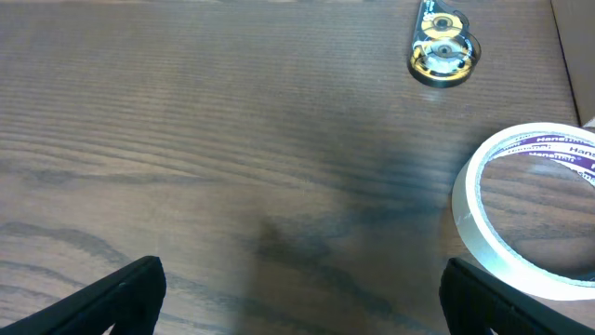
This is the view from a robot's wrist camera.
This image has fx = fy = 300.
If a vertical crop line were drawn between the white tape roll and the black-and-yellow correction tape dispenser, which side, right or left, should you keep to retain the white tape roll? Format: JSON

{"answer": "right"}

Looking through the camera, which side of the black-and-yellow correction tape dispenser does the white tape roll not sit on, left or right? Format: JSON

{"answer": "left"}

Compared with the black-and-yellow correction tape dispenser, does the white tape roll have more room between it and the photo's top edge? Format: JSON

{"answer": "yes"}

